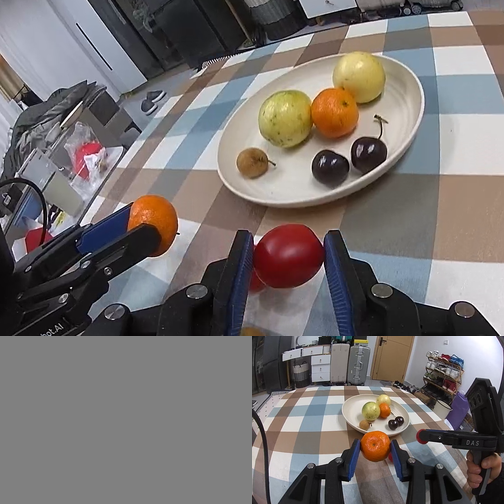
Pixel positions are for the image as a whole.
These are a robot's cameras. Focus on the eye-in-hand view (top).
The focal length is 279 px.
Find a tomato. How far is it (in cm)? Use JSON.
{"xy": [288, 255], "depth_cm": 11.9}
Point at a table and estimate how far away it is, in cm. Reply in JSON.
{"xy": [502, 219], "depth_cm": 14.6}
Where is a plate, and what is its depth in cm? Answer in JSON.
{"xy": [406, 111], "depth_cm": 24.1}
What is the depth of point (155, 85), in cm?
288.1
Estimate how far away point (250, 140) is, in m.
0.32
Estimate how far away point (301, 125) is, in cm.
25.0
